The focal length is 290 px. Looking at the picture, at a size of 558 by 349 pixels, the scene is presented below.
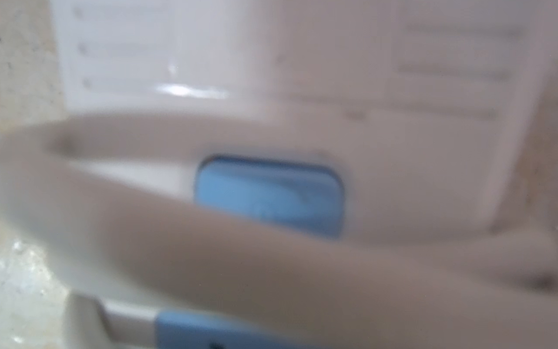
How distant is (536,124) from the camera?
0.375ft

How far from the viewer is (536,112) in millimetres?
114

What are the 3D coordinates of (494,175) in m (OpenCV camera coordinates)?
(0.068, 0.001, 0.100)

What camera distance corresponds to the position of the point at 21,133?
81mm

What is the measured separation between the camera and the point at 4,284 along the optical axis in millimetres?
84

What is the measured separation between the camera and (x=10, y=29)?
0.084 meters

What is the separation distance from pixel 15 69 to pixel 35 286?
2.49 inches

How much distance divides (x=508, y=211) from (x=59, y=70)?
0.520ft

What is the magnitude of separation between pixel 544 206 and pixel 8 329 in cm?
19.1

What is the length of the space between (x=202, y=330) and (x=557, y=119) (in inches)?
5.44

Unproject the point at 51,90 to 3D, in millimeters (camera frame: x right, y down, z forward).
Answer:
(-70, -24, 86)

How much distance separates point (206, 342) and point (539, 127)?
13.1cm

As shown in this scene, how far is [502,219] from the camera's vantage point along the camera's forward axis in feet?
0.368

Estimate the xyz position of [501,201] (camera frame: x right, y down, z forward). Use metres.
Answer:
(0.079, 0.010, 0.111)

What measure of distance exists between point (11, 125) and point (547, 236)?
0.613 ft

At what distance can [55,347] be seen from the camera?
0.087 meters

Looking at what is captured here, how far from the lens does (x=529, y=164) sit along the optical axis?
0.375ft

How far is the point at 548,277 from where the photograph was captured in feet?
0.376
